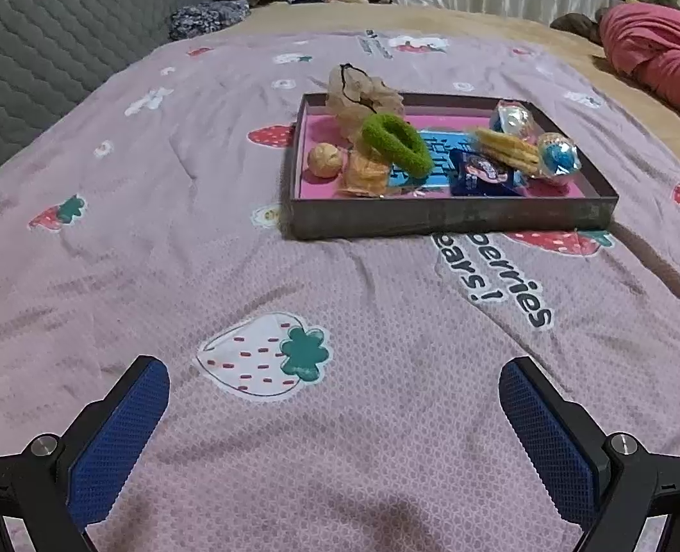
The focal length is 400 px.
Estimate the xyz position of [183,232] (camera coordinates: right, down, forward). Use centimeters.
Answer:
(-12.6, -3.3, 30.0)

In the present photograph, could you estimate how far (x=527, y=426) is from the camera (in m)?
0.09

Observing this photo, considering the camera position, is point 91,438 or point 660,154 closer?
point 91,438

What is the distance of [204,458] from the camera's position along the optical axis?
0.17 m

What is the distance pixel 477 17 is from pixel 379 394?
1.51 meters

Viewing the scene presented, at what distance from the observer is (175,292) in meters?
0.25

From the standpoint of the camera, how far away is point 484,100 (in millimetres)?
453

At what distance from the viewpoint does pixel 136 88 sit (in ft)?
1.80

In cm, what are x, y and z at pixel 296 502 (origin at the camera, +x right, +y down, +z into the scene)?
(-1.9, 10.3, 15.8)

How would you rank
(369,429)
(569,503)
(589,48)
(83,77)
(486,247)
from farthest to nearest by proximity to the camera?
(589,48), (83,77), (486,247), (369,429), (569,503)

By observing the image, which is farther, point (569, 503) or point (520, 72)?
point (520, 72)

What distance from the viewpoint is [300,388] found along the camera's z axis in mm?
206

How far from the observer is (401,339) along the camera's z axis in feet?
0.76

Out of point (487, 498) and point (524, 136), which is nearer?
point (487, 498)

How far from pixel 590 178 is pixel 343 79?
11.28 inches

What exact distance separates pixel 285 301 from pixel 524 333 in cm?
15.3

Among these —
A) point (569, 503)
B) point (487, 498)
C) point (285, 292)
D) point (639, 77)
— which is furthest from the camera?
point (639, 77)

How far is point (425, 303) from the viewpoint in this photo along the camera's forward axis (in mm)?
253

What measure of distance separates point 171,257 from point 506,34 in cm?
120.7

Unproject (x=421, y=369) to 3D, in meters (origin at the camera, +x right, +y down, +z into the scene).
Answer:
(0.045, 0.052, 0.214)

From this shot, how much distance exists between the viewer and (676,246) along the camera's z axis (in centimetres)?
27.7

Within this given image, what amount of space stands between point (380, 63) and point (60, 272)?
58.3 cm

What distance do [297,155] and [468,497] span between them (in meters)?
0.32
